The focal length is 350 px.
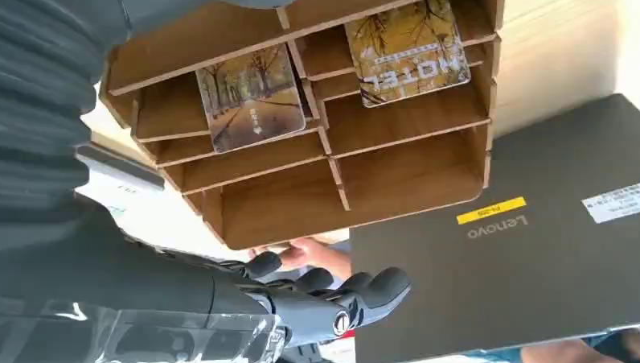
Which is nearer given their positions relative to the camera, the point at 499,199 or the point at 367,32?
the point at 367,32

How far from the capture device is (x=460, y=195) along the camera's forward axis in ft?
0.832

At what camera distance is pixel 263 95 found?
20.0 cm

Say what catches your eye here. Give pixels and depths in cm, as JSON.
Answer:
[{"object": "tree path", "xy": [252, 96], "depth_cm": 20.1}]

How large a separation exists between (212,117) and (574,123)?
1.400 feet

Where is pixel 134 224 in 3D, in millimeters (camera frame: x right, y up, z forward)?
(-272, -64, 511)

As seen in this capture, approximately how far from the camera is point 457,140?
26.8cm

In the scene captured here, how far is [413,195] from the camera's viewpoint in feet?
0.854

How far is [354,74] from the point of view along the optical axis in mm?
210

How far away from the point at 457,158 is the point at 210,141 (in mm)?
180

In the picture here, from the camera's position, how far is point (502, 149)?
440mm

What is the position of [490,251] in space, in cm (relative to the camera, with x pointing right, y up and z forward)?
(18.7, -7.6, 37.5)

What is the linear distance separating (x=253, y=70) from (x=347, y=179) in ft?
0.377

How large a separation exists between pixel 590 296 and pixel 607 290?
1.5 cm

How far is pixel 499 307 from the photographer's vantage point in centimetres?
33.9

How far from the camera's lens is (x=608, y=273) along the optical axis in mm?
313

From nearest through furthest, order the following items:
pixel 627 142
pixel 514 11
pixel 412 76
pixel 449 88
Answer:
pixel 412 76, pixel 449 88, pixel 514 11, pixel 627 142
